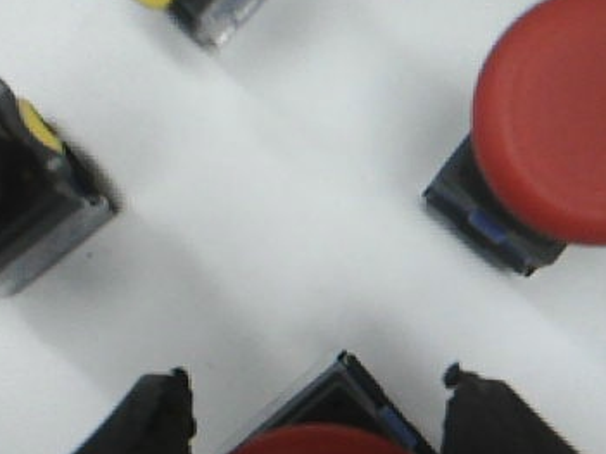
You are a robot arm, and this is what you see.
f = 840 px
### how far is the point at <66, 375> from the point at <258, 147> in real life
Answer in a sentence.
The distance from the point at <258, 147> to the point at <66, 375> is 71 mm.

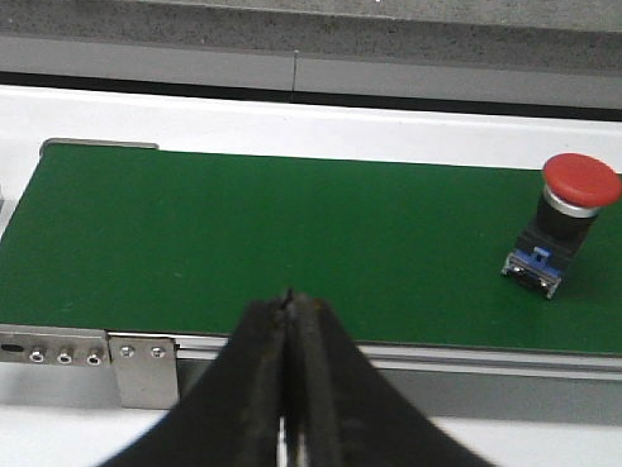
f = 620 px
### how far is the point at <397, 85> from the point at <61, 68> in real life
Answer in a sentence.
The distance from the point at <61, 68> to the point at <397, 85> is 315 mm.

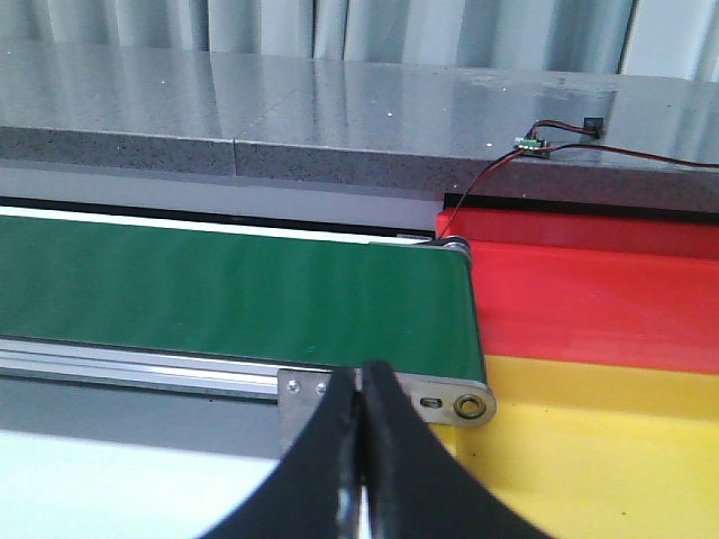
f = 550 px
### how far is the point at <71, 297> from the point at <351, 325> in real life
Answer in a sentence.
The distance from the point at <351, 325> to the point at <71, 297> is 174 mm.

